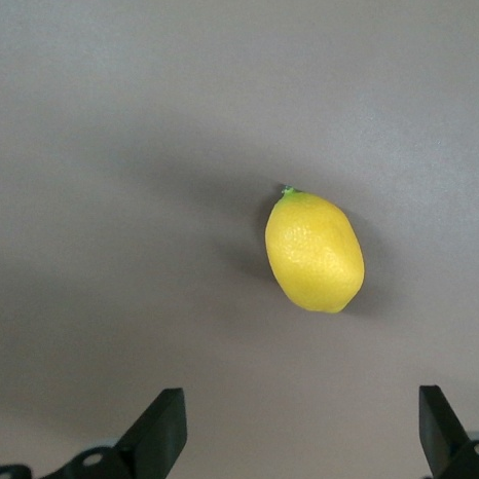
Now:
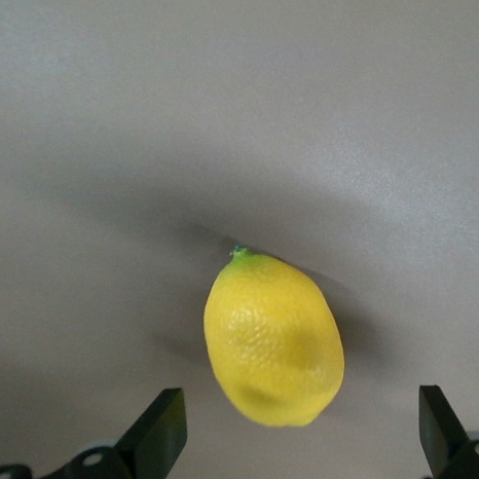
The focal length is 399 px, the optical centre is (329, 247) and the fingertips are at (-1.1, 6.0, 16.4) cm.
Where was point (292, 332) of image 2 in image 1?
[328, 241]
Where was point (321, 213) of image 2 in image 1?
[346, 163]
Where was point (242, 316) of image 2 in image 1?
[294, 230]
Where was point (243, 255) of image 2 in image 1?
[291, 192]
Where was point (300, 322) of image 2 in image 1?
[334, 235]
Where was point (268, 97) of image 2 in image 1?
[306, 75]
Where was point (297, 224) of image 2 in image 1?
[329, 171]
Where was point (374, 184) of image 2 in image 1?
[386, 141]
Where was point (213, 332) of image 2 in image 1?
[273, 242]
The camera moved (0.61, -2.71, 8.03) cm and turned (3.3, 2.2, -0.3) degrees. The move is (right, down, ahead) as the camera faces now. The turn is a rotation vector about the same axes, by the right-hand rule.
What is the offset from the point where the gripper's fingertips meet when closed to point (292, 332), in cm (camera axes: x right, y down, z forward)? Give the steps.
Same point in image 1: (328, 241)
Lens distortion: small
With the camera's turn undone = (328, 241) rotated by (-3.3, -2.2, 0.3) degrees = (313, 264)
Disparity in y = 264 - 332 = -68 px
Pixels from centre = 264 - 247 = 17 px
Depth = (focal length * move down - pixels from centre * move ahead) / disparity = (399 * (-2.71) - 17 * 8.03) / (-68) = (-1081.29 - 136.51) / (-68) = -1217.8 / (-68) = 17.9 cm
Right of the camera = (x - centre x) * depth / focal length = (292 - 329) * 17.9 / 399 = -1.7 cm
Down from the camera = (y - centre y) * depth / focal length = (332 - 247) * 17.9 / 399 = 3.8 cm
From the fingertips = (right, down, depth) - fingertips = (-1.7, 3.8, 17.9) - (-1.1, 6.0, 16.4) = (-0.6, -2.2, 1.5) cm
Between the fingers? no
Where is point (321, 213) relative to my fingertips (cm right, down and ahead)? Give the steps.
Same point in image 1: (346, 163)
Lens distortion: small
With the camera's turn undone = (346, 163) rotated by (-3.3, -2.2, 0.3) degrees = (331, 187)
Disparity in y = 187 - 213 = -26 px
Pixels from centre = 187 - 247 = -60 px
Depth = (focal length * move down - pixels from centre * move ahead) / disparity = (399 * (-2.71) - (-60) * 8.03) / (-26) = (-1081.29 - (-481.8)) / (-26) = -599.49 / (-26) = 23.1 cm
Right of the camera = (x - centre x) * depth / focal length = (321 - 329) * 23.1 / 399 = -0.5 cm
Down from the camera = (y - centre y) * depth / focal length = (213 - 247) * 23.1 / 399 = -2.0 cm
From the fingertips = (right, down, depth) - fingertips = (-0.5, -2.0, 23.1) - (-1.1, 6.0, 16.4) = (0.6, -8.0, 6.7) cm
Between the fingers? no
